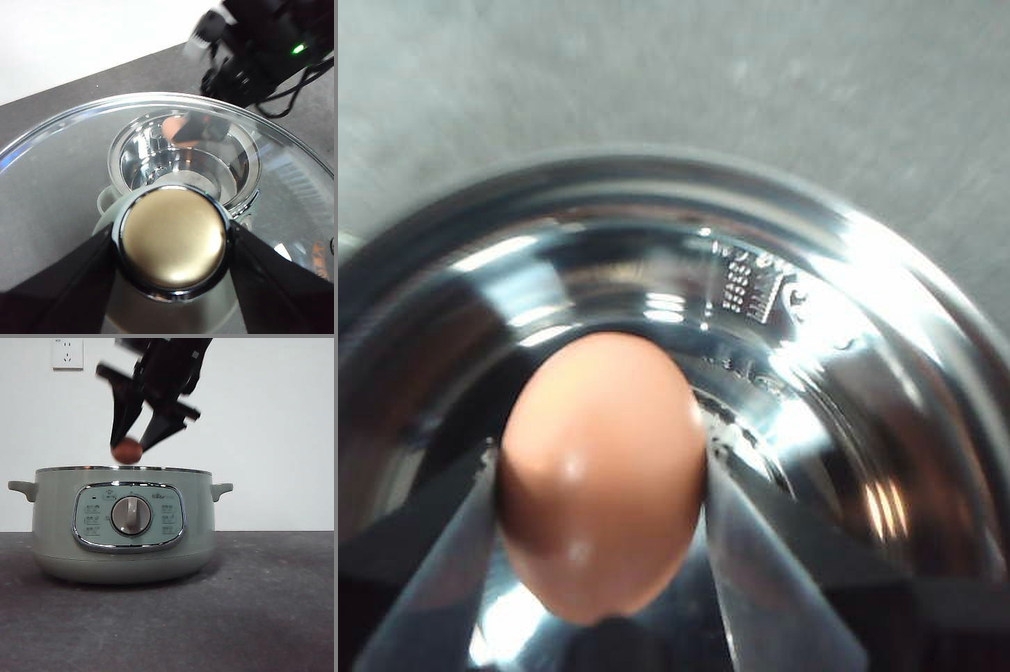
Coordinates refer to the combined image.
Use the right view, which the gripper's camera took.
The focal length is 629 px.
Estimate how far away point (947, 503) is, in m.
0.172
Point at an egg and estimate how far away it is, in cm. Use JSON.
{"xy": [601, 475], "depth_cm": 11.0}
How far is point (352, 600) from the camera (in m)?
0.065
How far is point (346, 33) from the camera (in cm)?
41.0
